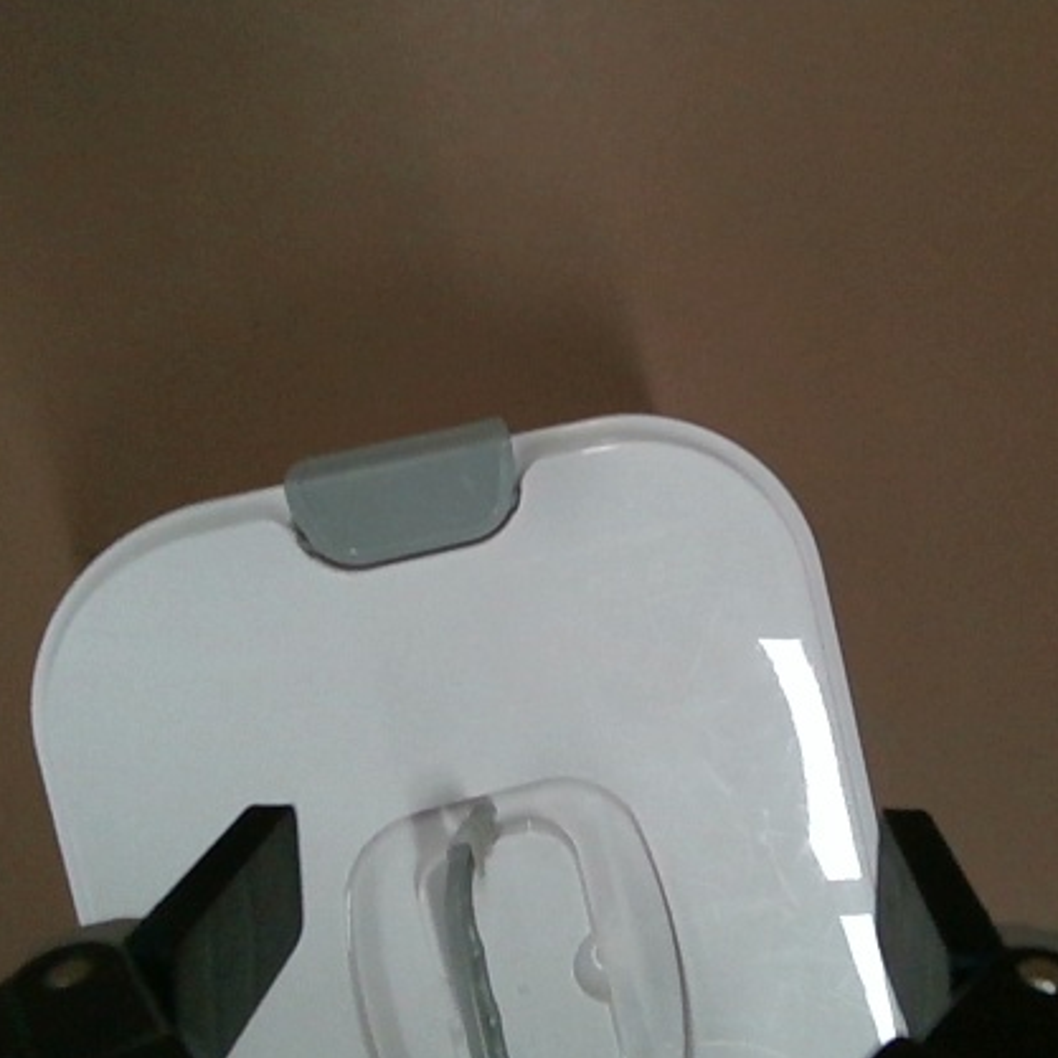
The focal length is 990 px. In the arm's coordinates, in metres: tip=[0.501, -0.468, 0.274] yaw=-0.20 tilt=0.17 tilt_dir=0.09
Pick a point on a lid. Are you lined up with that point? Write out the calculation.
Lid: pixel (592, 605)
Spot straight below the gripper: (543, 685)
Offset right in the picture ≈ 0.015 m
Offset up in the picture ≈ 0.023 m
Picture right, in the arm's axes = (cos(yaw), sin(yaw)) = (cos(-0.20), sin(-0.20)) = (0.980, -0.199)
Picture up, in the arm's axes = (-sin(yaw), cos(yaw)) = (0.199, 0.980)
Move = offset right * picture right + offset up * picture up = 0.015 * (0.980, -0.199) + 0.023 * (0.199, 0.980) = (0.019, 0.020) m
New position = tip + move = (0.501, -0.468) + (0.019, 0.020) = (0.520, -0.448) m
Length of the move = sqrt(0.019^2 + 0.020^2) = 0.028 m
Lined up (within 0.02 m)? 0.028 >= 0.02, so no
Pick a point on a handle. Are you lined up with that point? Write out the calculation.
Handle: pixel (480, 967)
Spot straight below the gripper: (543, 685)
Offset right in the picture ≈ -0.021 m
Offset up in the picture ≈ -0.085 m
Picture right, in the arm's axes = (cos(yaw), sin(yaw)) = (cos(-0.20), sin(-0.20)) = (0.980, -0.199)
Picture up, in the arm's axes = (-sin(yaw), cos(yaw)) = (0.199, 0.980)
Move = offset right * picture right + offset up * picture up = -0.021 * (0.980, -0.199) + (-0.085) * (0.199, 0.980) = (-0.037, -0.079) m
New position = tip + move = (0.501, -0.468) + (-0.037, -0.079) = (0.464, -0.547) m
Length of the move = sqrt((-0.037)^2 + (-0.079)^2) = 0.087 m
Lined up (within 0.02 m)? 0.087 >= 0.02, so no
